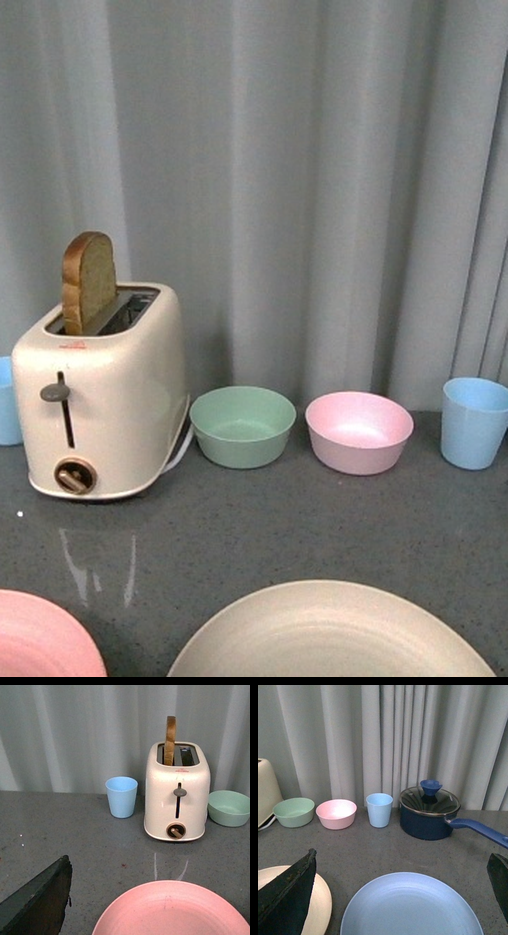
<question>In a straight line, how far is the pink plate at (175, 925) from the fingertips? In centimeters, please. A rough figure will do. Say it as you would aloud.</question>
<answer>Thirty-three centimetres.</answer>
